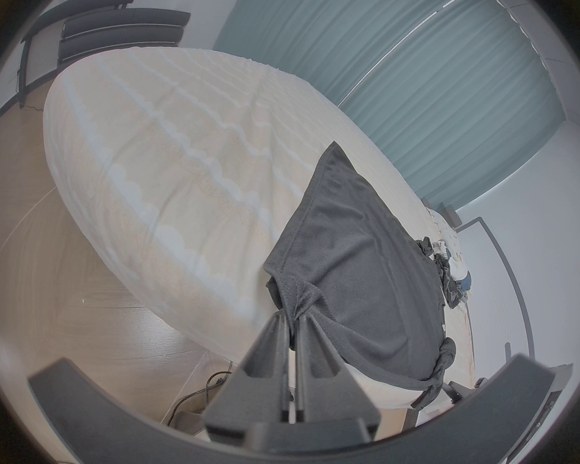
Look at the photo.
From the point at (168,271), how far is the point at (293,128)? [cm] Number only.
34

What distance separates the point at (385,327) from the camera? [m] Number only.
0.18

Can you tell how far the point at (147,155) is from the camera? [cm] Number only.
11

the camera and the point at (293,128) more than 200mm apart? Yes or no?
Yes.

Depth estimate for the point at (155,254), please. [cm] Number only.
10

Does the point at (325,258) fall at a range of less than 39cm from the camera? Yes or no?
Yes.

